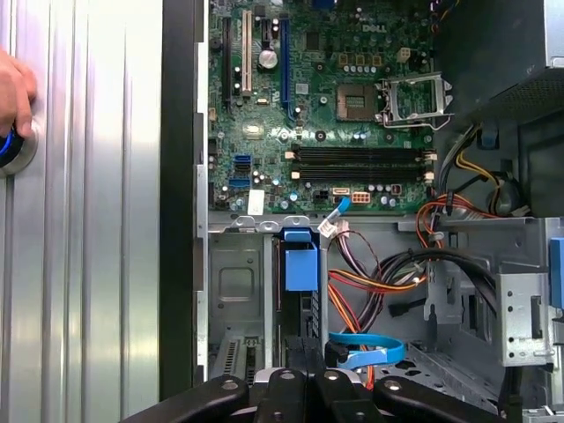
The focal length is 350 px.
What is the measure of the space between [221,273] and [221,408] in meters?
0.28

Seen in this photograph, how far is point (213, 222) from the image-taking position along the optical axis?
0.36 m

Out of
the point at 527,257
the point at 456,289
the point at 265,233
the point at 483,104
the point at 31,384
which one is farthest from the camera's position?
the point at 31,384

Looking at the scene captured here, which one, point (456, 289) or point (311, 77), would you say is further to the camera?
point (311, 77)

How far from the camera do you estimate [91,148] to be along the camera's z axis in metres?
0.37

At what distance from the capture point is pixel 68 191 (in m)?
0.37

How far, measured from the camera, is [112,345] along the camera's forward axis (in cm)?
36.6

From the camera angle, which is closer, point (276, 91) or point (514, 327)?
point (514, 327)

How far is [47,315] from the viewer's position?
362mm

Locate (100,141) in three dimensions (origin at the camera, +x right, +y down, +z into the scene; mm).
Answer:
(-195, -81, 373)

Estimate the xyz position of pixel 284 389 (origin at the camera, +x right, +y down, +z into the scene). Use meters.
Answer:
(0.001, 0.052, 0.104)

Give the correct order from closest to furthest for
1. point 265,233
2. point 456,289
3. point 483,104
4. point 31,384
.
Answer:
1. point 265,233
2. point 483,104
3. point 456,289
4. point 31,384

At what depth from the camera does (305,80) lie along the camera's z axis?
0.37 meters

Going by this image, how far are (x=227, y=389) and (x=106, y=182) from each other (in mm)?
331

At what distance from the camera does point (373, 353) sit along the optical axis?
197 mm

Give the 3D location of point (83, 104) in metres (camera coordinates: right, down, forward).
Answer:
(-0.215, -0.121, 0.373)

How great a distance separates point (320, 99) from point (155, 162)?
190 millimetres

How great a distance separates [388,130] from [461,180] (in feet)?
0.33

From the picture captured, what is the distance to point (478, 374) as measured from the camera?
30.2 cm

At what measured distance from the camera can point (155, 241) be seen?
1.227ft

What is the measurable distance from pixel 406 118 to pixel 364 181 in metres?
0.08

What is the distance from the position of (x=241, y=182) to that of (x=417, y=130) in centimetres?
19.5
